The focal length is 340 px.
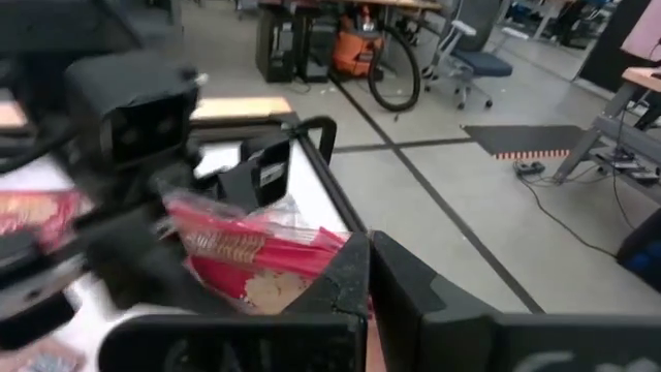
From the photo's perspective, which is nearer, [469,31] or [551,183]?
[551,183]

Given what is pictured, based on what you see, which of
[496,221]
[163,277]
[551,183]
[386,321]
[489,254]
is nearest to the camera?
[386,321]

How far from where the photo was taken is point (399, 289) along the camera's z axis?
0.228 ft

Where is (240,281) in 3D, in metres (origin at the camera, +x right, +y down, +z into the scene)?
(-0.038, 0.039, 0.139)

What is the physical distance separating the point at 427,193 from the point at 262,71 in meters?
1.765

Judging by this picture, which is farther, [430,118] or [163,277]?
[430,118]

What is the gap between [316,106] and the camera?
2613mm

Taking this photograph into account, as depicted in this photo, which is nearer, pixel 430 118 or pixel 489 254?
pixel 489 254

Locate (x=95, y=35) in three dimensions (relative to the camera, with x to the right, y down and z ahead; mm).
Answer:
(-141, -90, 196)

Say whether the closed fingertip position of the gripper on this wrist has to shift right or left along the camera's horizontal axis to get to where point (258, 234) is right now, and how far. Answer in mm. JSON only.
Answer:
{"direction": "left", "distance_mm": 39}

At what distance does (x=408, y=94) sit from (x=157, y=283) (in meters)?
3.154

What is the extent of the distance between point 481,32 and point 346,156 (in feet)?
6.208

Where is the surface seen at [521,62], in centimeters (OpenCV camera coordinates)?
(260.4, -172.1, 454.3)

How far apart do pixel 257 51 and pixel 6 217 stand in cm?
280.4

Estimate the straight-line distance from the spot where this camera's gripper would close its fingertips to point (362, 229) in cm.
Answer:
40.2

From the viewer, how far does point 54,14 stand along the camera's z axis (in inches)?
7.14

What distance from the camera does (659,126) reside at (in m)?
2.043

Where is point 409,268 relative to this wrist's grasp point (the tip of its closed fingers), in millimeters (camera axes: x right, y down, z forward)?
(7, 0, -32)

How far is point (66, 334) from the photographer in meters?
0.344

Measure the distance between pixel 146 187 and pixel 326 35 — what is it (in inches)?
111.79

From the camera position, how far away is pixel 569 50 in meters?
5.016

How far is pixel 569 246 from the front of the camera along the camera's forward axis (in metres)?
1.875

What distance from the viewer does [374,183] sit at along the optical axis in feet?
6.591

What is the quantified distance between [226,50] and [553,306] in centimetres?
317.3

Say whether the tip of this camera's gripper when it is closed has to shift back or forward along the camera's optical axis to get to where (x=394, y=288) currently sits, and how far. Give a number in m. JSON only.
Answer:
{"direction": "back", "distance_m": 0.036}

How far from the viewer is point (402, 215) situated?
1837 mm

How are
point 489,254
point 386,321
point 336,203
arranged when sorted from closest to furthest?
point 386,321 → point 336,203 → point 489,254
